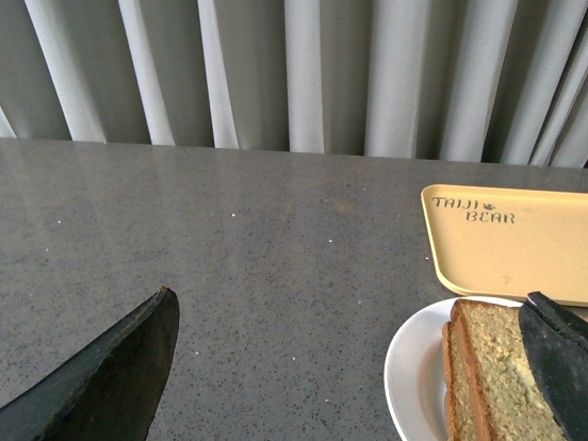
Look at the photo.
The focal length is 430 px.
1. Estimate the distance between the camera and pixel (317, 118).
From the lens, pixel (317, 118) is about 67.7 centimeters away.
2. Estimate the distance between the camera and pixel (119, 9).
From the lens, pixel (119, 9) is about 64.7 centimeters away.
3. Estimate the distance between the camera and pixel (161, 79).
From the lens, pixel (161, 79) is about 67.1 centimeters away.
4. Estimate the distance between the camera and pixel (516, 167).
From the lens, pixel (516, 167) is about 66.6 centimeters away.
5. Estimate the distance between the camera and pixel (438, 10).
From the lens, pixel (438, 10) is about 56.9 centimeters away.
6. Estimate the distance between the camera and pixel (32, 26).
From the lens, pixel (32, 26) is about 69.3 centimeters away.
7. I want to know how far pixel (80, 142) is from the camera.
The camera depth at pixel (80, 142) is 78.9 centimeters.
